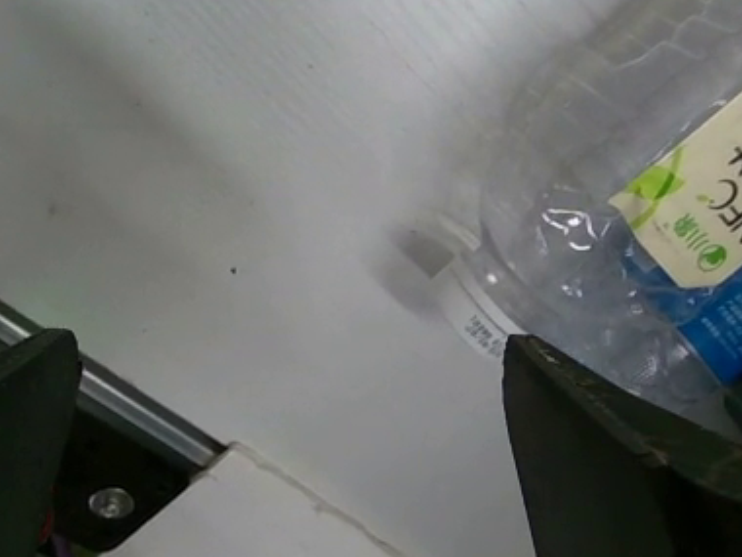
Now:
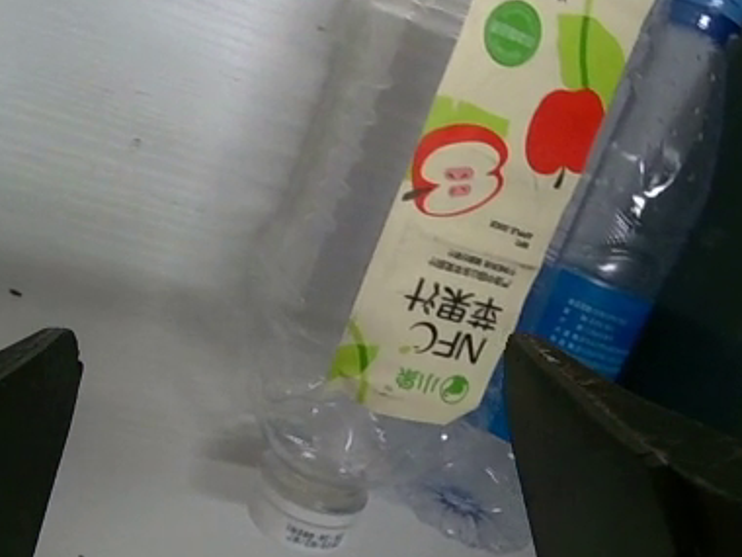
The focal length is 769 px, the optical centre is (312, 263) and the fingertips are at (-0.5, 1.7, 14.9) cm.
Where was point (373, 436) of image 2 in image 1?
[616, 266]
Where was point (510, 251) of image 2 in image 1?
out of view
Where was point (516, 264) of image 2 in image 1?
out of view
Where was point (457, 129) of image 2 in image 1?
out of view
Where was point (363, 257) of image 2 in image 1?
[720, 95]
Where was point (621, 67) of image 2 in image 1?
out of view
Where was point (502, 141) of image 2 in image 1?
out of view
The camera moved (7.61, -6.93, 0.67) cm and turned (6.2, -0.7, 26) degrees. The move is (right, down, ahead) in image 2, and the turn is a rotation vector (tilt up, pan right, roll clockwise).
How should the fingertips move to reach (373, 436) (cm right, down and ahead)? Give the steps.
Match in image 1: (616, 266)
Lens distortion: small
Corrected for the turn = (616, 266) rotated by (-6.2, 0.7, -26) degrees = (615, 211)
Shift in x = 615 - 373 = 242 px
Pixels from centre = 615 - 312 = 303 px
Depth = (focal length × move right - pixels from centre × move ahead) / shift = (769 × 7.61 - 303 × 0.67) / 242 = (5852.09 - 203.01) / 242 = 5649.08 / 242 = 23.3 cm
Right of the camera = (x - centre x) × depth / focal length = (373 - 312) × 23.3 / 769 = 1.8 cm
Down from the camera = (y - centre y) × depth / focal length = (436 - 263) × 23.3 / 769 = 5.2 cm
Offset = (right, down, depth) - fingertips = (1.8, 5.2, 23.3) - (-0.5, 1.7, 14.9) = (2.3, 3.5, 8.4) cm
Would the fingertips close on that exact spot? no
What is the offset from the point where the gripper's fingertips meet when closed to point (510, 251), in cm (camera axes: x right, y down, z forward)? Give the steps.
Match in image 1: out of view, so can't triangulate
Depth ≈ 21.9 cm
Right of the camera = (x - centre x) × depth / focal length = (510 - 312) × 21.9 / 769 = 5.6 cm
Down from the camera = (y - centre y) × depth / focal length = (251 - 263) × 21.9 / 769 = -0.3 cm
Offset = (right, down, depth) - fingertips = (5.6, -0.3, 21.9) - (-0.5, 1.7, 14.9) = (6.1, -2.0, 7.0) cm
Would the fingertips close on that exact spot? no
